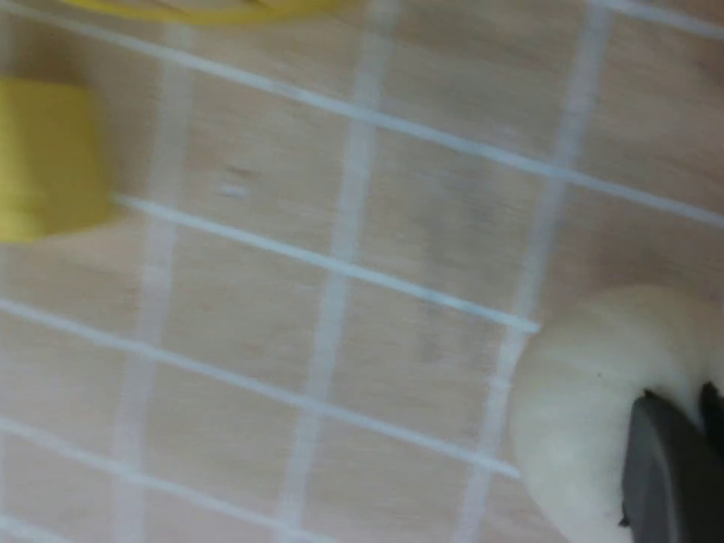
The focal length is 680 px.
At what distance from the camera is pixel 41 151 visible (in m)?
0.176

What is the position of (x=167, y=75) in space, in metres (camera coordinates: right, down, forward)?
(-0.054, -0.055, 0.196)

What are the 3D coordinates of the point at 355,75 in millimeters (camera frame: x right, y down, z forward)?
(-2, -52, 183)

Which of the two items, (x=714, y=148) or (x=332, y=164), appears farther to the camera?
(x=332, y=164)

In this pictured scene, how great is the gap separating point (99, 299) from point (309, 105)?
0.294ft

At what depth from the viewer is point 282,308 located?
201mm

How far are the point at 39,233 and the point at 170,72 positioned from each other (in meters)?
0.057

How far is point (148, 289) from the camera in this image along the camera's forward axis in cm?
21.1

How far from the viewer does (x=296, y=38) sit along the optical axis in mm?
185

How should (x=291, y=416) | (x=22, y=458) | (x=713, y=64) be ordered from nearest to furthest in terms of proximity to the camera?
(x=713, y=64), (x=291, y=416), (x=22, y=458)

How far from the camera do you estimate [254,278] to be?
202 mm

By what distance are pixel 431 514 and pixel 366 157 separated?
4.16 inches

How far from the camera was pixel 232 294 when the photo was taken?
204mm

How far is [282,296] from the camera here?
200mm

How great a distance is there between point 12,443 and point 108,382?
45mm

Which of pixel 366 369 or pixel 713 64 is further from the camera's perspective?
pixel 366 369

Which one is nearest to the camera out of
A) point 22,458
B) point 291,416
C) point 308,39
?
point 308,39

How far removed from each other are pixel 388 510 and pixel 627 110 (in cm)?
13.1

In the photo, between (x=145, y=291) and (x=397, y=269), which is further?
(x=145, y=291)

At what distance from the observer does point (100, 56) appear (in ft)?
0.657

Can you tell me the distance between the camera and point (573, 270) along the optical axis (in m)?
0.178

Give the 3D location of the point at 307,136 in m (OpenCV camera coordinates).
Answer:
(-0.015, -0.037, 0.190)
